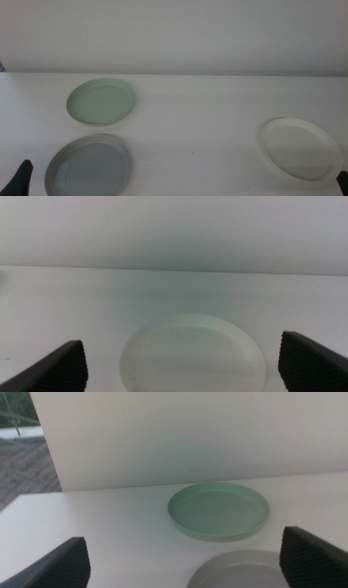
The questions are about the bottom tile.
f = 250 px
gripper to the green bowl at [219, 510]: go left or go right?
right
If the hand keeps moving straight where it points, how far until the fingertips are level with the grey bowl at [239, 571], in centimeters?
18.0 cm
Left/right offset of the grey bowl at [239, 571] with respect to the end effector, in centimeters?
right: 8.7 cm
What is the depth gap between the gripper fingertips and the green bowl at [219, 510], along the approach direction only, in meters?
0.339 m
